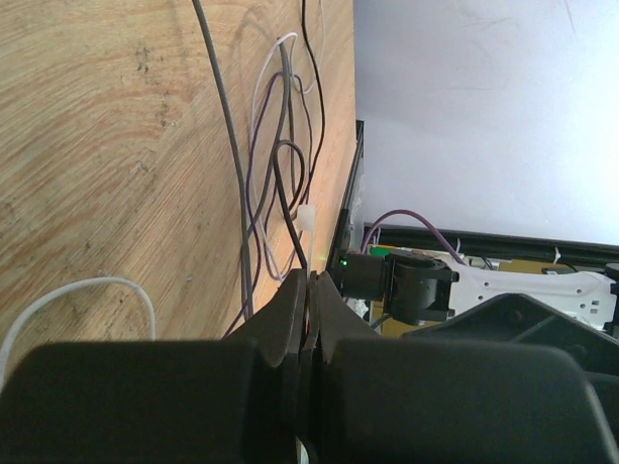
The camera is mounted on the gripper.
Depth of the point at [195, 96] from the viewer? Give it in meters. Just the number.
0.167
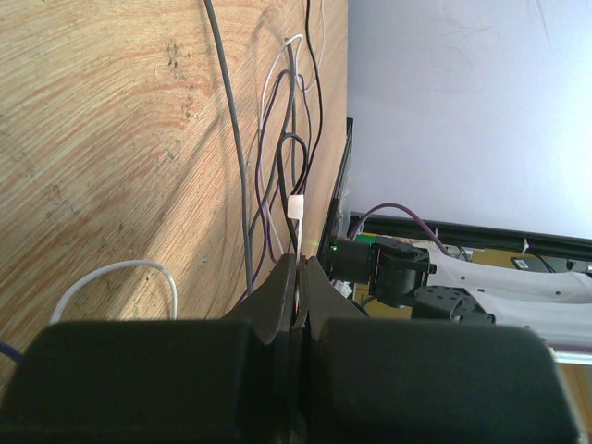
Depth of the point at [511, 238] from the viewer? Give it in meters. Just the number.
0.831
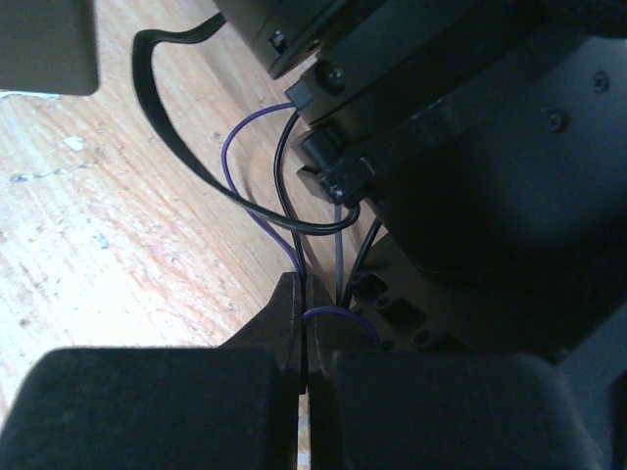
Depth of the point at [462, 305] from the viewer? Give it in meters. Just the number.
0.073
